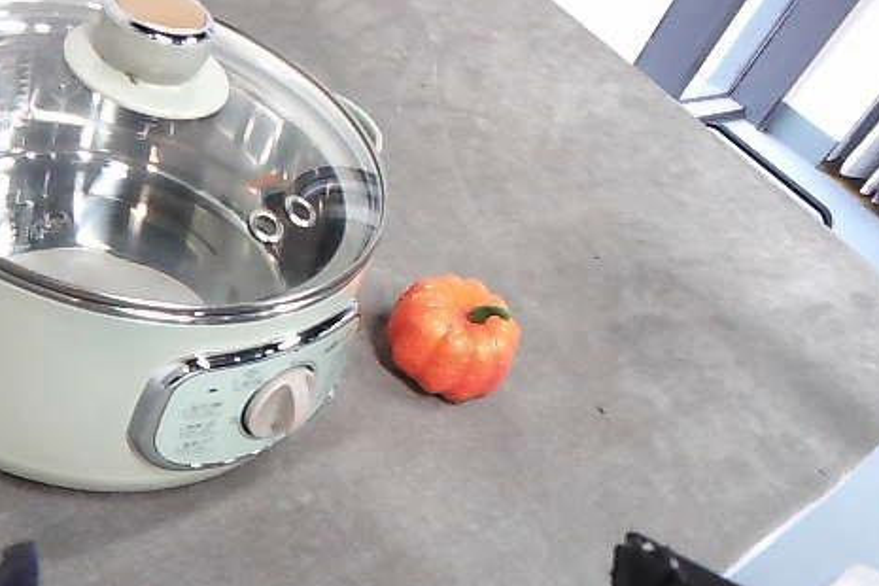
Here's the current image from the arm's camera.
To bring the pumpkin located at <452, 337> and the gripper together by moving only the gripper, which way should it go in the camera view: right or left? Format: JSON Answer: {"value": "right"}
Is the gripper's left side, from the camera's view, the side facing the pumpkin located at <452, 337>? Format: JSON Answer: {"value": "no"}
